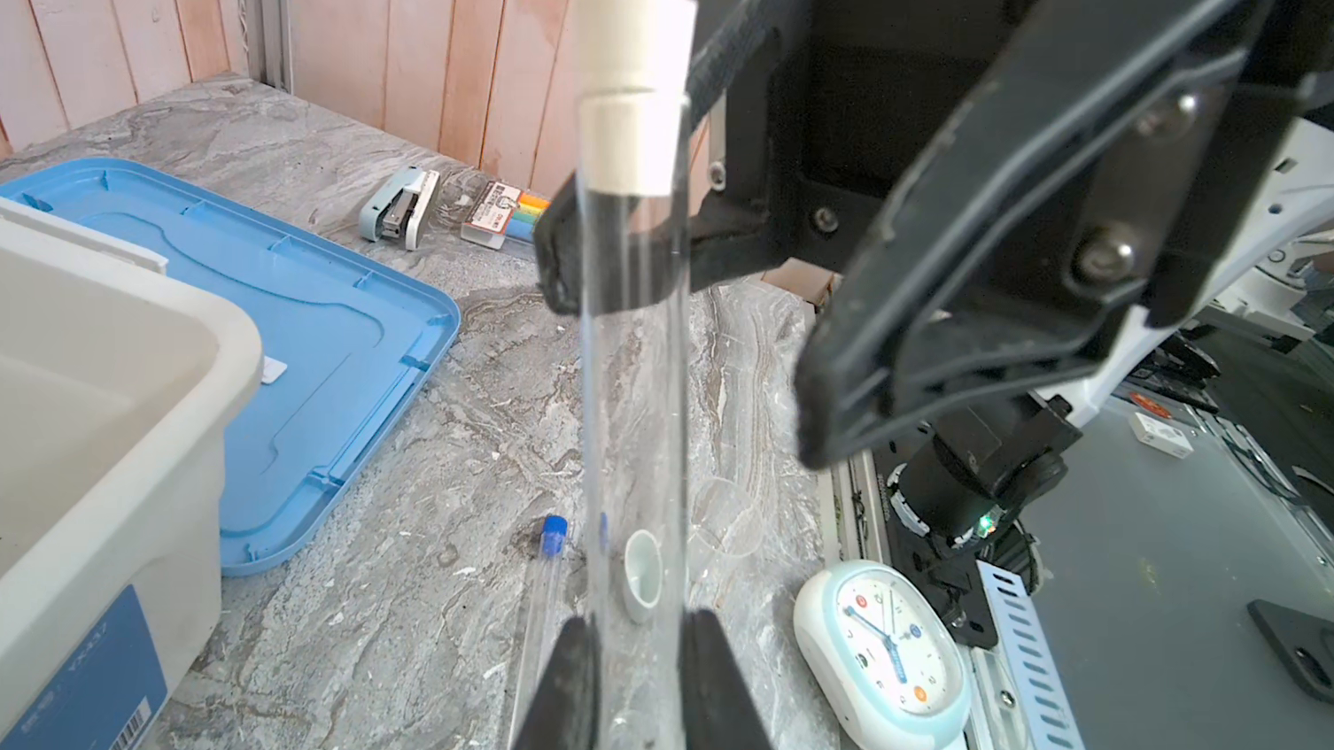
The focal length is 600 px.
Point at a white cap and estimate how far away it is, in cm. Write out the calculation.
Pixel: (634, 22)
Opposite edges: (578, 41), (692, 38)
Apparent span = sqrt((692 - 578)^2 + (41 - 38)^2) = 114 px
Physical span: about 1.4 cm
Distance = focal length * physical span / apparent span = 600 * 1.4 / 114 = 7.4 cm
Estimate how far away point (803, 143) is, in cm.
13.5
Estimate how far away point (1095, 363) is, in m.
0.11
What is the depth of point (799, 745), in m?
0.34
